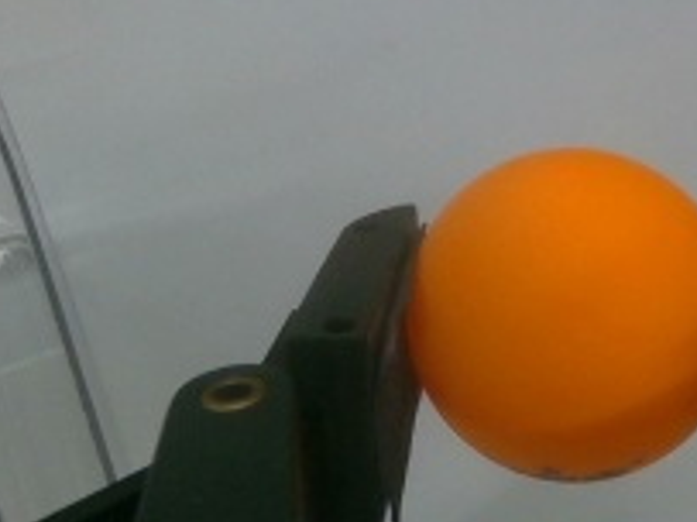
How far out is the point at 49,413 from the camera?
198 mm

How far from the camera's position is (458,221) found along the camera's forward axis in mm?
78

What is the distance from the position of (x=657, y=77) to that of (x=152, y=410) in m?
0.218

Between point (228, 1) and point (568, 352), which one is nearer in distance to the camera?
point (568, 352)

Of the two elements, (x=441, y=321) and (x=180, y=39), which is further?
(x=180, y=39)

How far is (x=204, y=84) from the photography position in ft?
0.843

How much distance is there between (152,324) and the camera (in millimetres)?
211

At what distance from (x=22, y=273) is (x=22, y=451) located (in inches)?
1.91

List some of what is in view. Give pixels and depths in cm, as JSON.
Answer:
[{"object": "ball", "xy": [571, 314], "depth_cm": 6.7}]

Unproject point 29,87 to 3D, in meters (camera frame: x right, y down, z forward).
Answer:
(-0.097, -0.054, 0.250)

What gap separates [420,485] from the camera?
7.57 inches

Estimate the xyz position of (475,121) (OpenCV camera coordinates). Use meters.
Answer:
(0.045, -0.049, 0.258)

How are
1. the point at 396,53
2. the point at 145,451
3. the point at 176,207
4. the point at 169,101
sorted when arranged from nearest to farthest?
1. the point at 145,451
2. the point at 176,207
3. the point at 169,101
4. the point at 396,53

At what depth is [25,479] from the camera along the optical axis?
19.0cm

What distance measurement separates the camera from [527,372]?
0.069 m

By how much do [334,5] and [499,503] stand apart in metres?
0.188

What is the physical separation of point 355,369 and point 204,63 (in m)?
0.215

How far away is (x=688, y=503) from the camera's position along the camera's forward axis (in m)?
0.193
